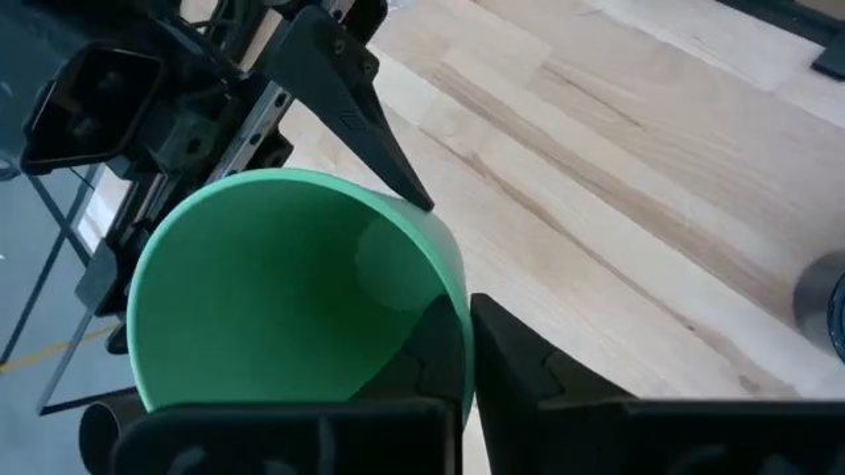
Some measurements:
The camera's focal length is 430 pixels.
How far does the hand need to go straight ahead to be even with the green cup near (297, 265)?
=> 2.0 inches.
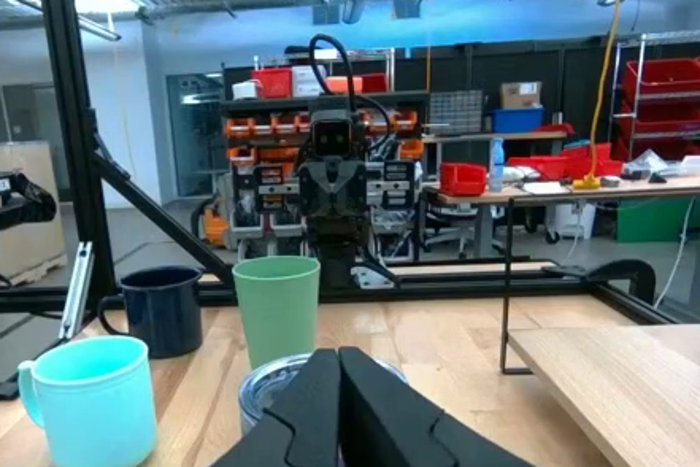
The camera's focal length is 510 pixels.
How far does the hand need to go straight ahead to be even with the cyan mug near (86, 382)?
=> 8.3 inches.
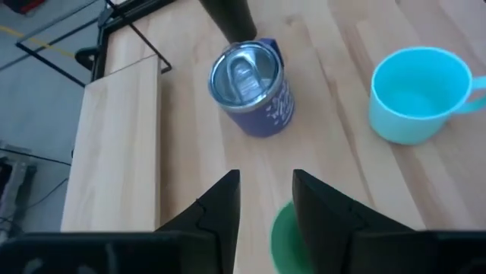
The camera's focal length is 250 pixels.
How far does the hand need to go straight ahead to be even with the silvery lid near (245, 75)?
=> 9.1 inches.
